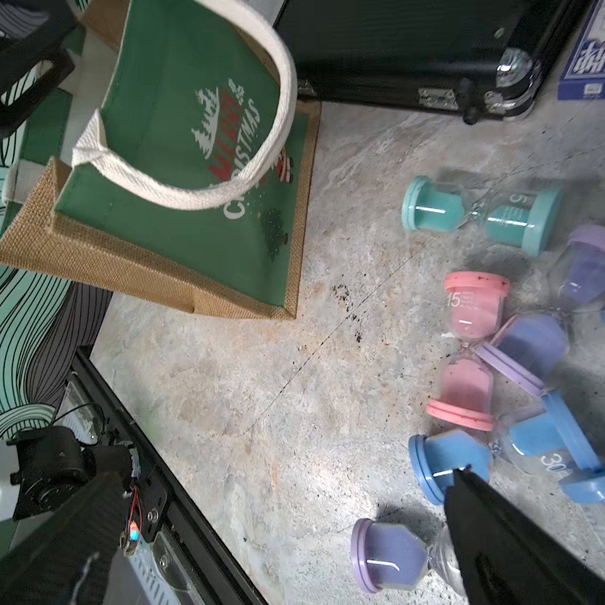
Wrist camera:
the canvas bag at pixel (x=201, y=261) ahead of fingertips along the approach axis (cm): 21.4
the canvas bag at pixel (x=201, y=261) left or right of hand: left
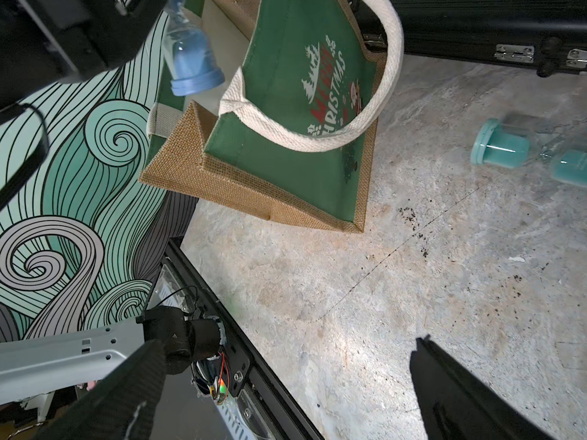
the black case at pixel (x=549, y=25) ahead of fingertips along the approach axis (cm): 20.3
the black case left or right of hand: right
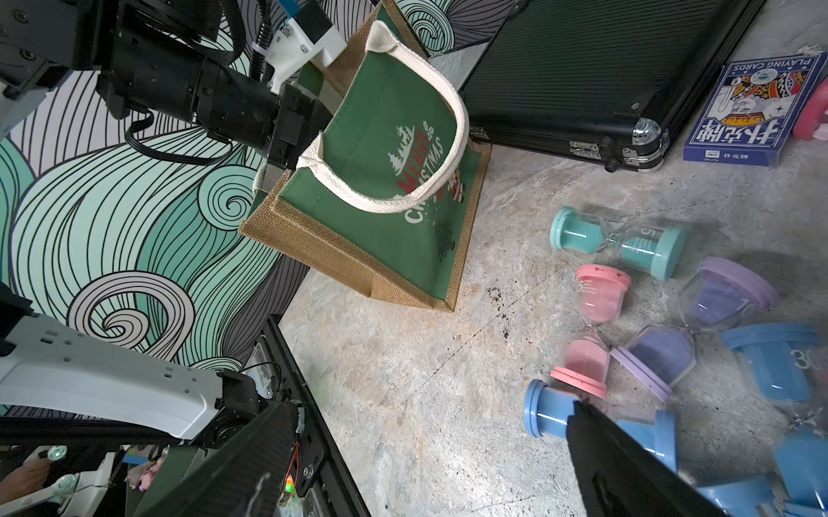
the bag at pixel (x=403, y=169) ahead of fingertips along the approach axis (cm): 25.2
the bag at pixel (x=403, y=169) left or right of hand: left
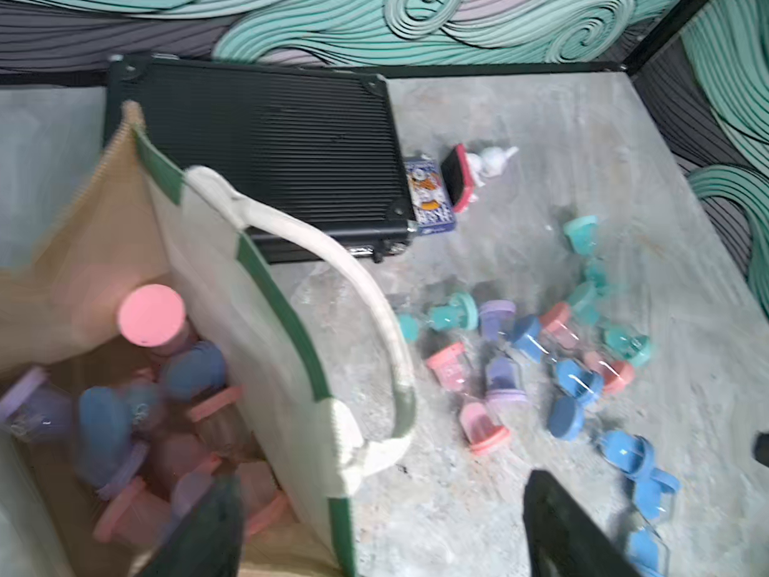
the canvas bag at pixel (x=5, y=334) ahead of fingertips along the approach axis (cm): 13.9
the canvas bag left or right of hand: left
